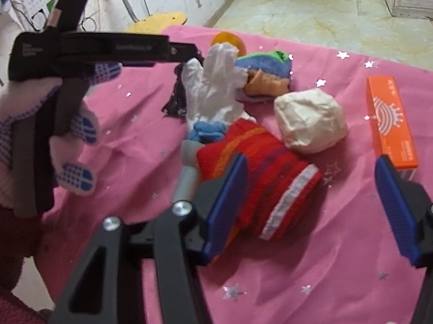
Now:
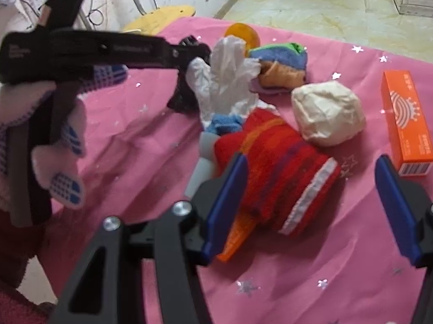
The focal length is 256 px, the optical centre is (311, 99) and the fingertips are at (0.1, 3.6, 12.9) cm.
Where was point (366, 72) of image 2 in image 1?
[351, 78]
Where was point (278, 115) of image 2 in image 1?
[258, 125]
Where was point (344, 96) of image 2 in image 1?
[324, 104]
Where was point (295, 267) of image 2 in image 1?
[279, 272]
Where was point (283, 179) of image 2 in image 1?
[261, 185]
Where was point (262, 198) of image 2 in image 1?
[243, 203]
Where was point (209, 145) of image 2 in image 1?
[191, 153]
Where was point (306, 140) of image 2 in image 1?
[288, 148]
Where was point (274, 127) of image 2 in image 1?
[255, 136]
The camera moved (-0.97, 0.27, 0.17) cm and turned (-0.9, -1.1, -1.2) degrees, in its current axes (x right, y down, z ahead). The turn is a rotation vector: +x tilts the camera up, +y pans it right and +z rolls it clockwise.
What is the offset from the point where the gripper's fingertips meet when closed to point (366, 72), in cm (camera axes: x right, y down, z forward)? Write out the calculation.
Match in image 1: (351, 78)
Lens distortion: small
Without the rotation = (351, 78) rotated by (0.9, 1.1, 1.2) degrees = (357, 75)
Parallax in x = 357 − 366 = -9 px, too small to triangulate
Depth ≈ 24.4 cm
Right of the camera = (x − centre x) × depth ÷ focal length = (366 − 311) × 24.4 ÷ 256 = 5.2 cm
Down from the camera = (y − centre y) × depth ÷ focal length = (72 − 99) × 24.4 ÷ 256 = -2.6 cm
Offset = (right, down, depth) − fingertips = (5.2, -2.6, 24.4) − (0.1, 3.6, 12.9) = (5.1, -6.2, 11.5) cm
If I closed now, would that point be between the fingertips? no
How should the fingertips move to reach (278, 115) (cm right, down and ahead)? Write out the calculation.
Match in image 1: (258, 125)
Lens distortion: too large to triangulate
Depth ≈ 18.1 cm
Right of the camera = (x − centre x) × depth ÷ focal length = (278 − 311) × 18.1 ÷ 256 = -2.3 cm
Down from the camera = (y − centre y) × depth ÷ focal length = (115 − 99) × 18.1 ÷ 256 = 1.1 cm
Offset = (right, down, depth) − fingertips = (-2.3, 1.1, 18.1) − (0.1, 3.6, 12.9) = (-2.4, -2.5, 5.2) cm
If I closed now, would that point be between the fingertips? no
